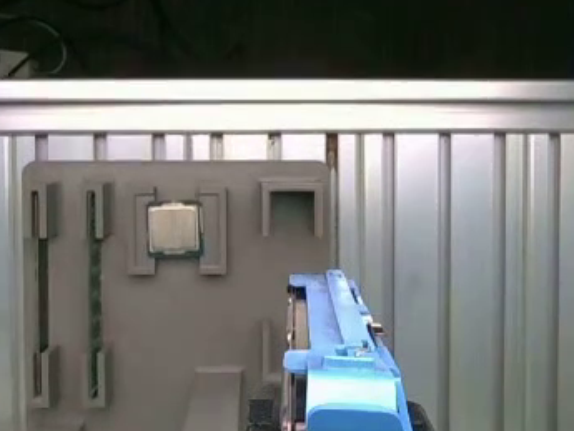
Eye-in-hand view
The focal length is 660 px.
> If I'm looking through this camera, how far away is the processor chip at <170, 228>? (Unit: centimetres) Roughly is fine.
Around 44 centimetres.
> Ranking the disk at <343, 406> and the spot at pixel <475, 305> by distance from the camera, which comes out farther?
The spot at pixel <475, 305>.
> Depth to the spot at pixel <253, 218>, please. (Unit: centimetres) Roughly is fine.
Around 45 centimetres.
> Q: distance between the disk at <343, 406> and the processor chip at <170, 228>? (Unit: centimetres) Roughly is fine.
Around 32 centimetres.
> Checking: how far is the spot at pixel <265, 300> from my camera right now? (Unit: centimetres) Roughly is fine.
Around 45 centimetres.
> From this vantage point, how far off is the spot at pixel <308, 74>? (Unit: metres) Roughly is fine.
Around 1.28 metres.
